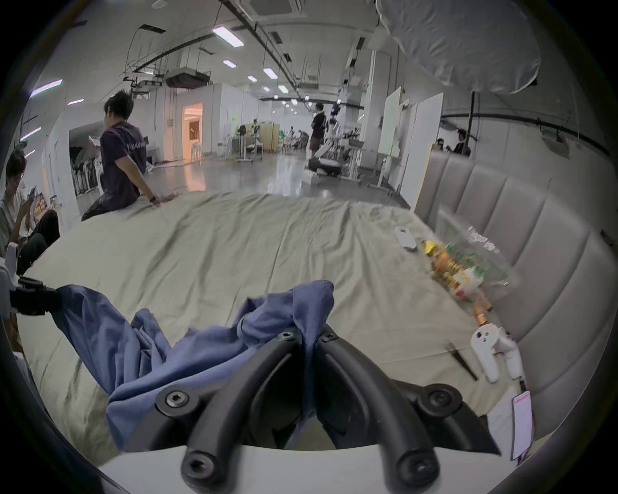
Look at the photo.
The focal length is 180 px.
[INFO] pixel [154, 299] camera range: 280 mm
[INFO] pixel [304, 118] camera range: 5506 mm
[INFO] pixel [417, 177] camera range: 2265 mm
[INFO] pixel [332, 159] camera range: 3659 mm
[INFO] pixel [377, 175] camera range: 4512 mm
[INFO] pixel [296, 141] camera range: 5775 mm
